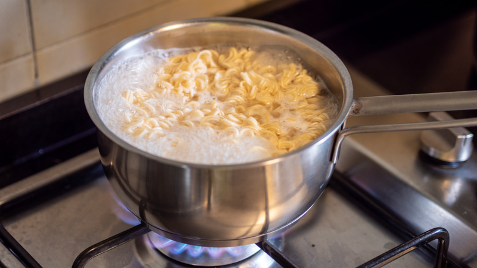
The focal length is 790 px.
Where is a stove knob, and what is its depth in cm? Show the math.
Pixel: (446, 142)
Edges: (427, 120), (466, 159)
Size in pixels = sqrt((466 - 427)^2 + (159 - 120)^2) = 55 px
Actual size ≈ 4.1 cm
Depth = focal length * actual size / size in pixels = 790 * 4.1 / 55 = 58.9 cm
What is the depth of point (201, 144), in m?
0.487
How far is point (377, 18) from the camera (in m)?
0.774
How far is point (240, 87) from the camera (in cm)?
54.2
